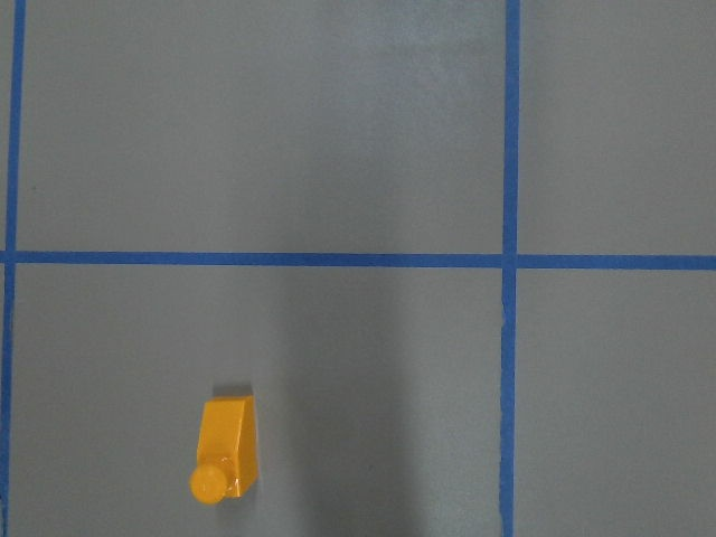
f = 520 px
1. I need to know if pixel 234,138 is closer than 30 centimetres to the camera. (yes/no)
no
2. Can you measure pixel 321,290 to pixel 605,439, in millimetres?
About 226 millimetres.
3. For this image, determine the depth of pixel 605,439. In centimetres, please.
That's 35.9 centimetres.
